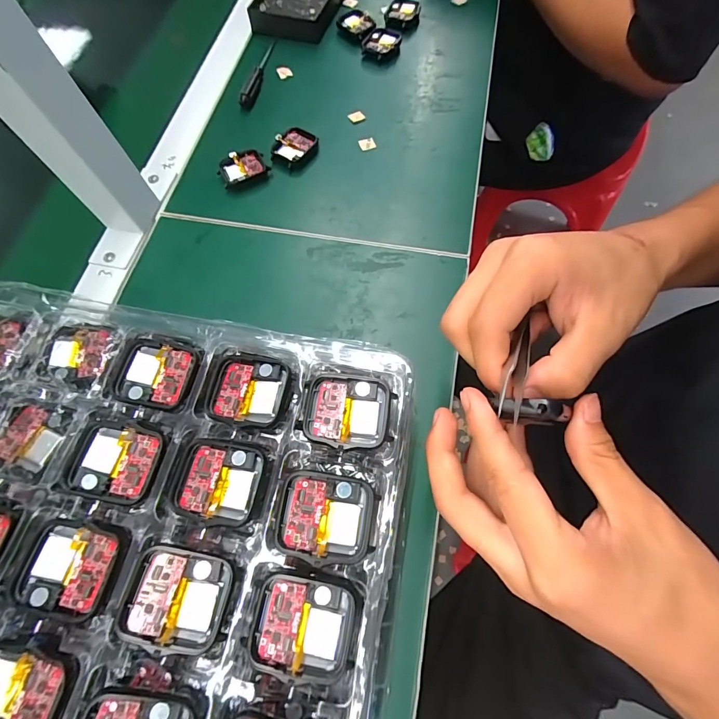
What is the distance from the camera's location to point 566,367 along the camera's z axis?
179 millimetres

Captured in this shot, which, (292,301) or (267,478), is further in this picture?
(292,301)

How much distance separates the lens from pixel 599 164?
2.243ft

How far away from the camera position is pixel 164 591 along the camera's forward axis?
0.543 feet

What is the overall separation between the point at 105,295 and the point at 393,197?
0.282 metres

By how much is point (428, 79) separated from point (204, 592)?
521mm

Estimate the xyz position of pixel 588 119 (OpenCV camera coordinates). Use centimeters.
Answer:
(36.7, -38.5, 60.1)

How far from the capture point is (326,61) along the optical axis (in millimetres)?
446

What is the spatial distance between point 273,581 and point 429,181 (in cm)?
36.4

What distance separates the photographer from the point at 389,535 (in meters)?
0.174

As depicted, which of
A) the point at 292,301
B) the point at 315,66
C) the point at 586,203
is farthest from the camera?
the point at 586,203

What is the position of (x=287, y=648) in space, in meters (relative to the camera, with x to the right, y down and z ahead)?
(-0.031, 0.125, 0.162)

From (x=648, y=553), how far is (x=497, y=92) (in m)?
0.667

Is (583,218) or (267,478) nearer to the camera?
(267,478)

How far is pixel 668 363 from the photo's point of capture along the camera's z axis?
27.5 centimetres

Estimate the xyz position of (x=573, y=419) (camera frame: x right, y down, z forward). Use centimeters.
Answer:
(10.6, 3.0, 18.6)

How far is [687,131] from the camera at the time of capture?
1.500 m

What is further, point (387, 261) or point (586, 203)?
point (586, 203)

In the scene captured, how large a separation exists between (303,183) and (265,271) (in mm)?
105

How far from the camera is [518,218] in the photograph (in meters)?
1.267

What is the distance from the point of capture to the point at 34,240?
21.37 inches

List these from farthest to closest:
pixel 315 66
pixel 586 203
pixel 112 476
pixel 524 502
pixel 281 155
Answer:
pixel 586 203 → pixel 315 66 → pixel 281 155 → pixel 112 476 → pixel 524 502

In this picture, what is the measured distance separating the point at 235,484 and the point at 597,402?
0.603 ft
